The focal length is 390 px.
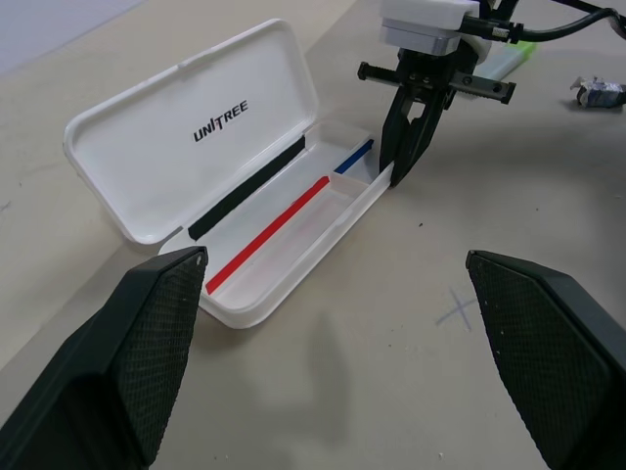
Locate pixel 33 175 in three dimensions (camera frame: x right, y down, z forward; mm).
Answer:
(-265, -58, 363)

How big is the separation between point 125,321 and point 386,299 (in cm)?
18.1

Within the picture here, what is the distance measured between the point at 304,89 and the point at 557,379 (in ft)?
0.99

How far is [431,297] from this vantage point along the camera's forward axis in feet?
0.73

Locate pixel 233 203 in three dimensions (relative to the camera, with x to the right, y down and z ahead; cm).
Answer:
(-6.0, -2.5, 29.1)

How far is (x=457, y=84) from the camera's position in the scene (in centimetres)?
25.2

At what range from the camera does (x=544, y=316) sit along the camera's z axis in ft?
0.23

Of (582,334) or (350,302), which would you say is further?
(350,302)

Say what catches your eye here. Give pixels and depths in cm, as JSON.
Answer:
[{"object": "pale green highlighter", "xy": [509, 61], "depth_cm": 37.1}]

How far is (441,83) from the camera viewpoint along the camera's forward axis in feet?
0.84

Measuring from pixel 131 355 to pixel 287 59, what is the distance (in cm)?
28.9

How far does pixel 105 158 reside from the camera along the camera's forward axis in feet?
0.73

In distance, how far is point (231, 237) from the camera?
27.4cm

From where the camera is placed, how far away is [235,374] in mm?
207

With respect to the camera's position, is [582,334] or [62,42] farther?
[62,42]

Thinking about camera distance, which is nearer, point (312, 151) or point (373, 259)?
point (373, 259)

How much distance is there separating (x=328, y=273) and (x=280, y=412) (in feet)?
0.28

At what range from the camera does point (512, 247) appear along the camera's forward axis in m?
0.24
